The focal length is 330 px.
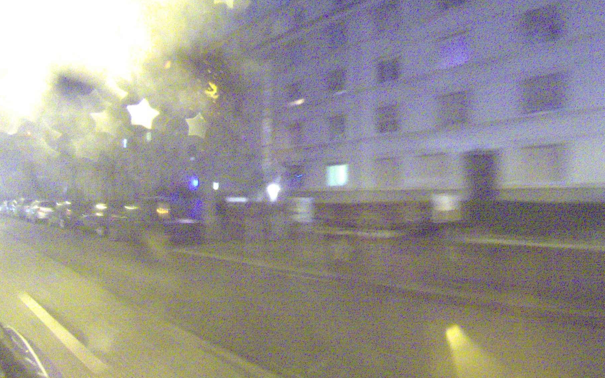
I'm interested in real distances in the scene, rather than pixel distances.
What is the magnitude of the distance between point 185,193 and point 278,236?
22.7 m

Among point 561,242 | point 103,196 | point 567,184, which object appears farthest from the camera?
point 103,196

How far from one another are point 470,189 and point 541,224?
26.6 ft

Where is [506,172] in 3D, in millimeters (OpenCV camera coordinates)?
(9461, -769, 15616)

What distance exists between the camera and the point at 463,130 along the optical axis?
16815 mm

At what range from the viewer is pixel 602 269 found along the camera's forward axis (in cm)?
652

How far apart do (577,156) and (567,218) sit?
23.2ft

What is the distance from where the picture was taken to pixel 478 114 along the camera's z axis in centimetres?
1645

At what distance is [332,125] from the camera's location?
2249cm

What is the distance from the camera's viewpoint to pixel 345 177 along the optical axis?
841 inches

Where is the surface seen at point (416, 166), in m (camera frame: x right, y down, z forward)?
(6.28, -1.22, 18.42)

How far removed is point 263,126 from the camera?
27720 mm

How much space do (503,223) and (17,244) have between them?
1674cm

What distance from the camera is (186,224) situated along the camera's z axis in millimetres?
10362

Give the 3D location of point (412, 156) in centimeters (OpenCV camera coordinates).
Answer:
(608, -173, 1849)

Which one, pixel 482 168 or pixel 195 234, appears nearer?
pixel 195 234

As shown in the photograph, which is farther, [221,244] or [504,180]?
[504,180]

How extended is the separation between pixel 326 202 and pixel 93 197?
45.9 metres

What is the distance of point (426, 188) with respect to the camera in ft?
59.7

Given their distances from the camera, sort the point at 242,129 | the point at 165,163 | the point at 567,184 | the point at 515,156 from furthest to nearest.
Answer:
the point at 165,163
the point at 242,129
the point at 515,156
the point at 567,184

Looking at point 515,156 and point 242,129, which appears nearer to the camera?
point 515,156

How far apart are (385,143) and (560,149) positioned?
8132mm

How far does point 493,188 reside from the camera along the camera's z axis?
16278 mm
